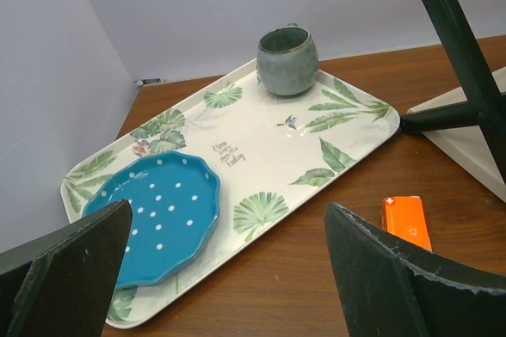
Seen from the camera, to align the gripper with the round grey-green glazed mug, should I move the gripper right or left?
[1] left
[2] right
Answer: 2
Of the right or left border of the picture, which does the orange carton @ <404, 222> sit away from?
[1] right
[2] left
Answer: 2
To push the round grey-green glazed mug toward the gripper, which side of it should your hand go on, right or left, as seen from the camera?
[1] left
[2] right
Answer: 2
